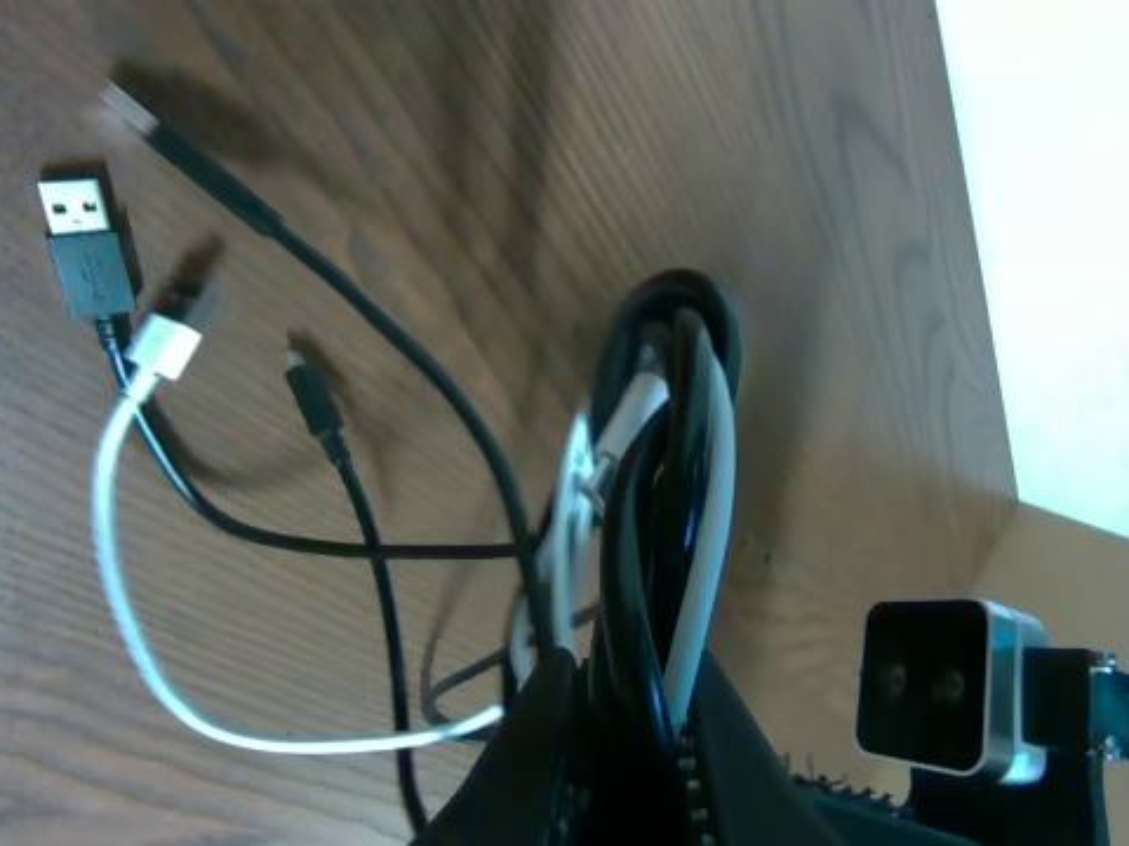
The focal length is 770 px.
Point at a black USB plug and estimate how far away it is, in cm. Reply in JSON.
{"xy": [85, 243], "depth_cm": 18.5}
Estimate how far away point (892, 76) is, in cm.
43.2
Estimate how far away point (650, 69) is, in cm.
30.2
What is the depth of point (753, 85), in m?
0.349
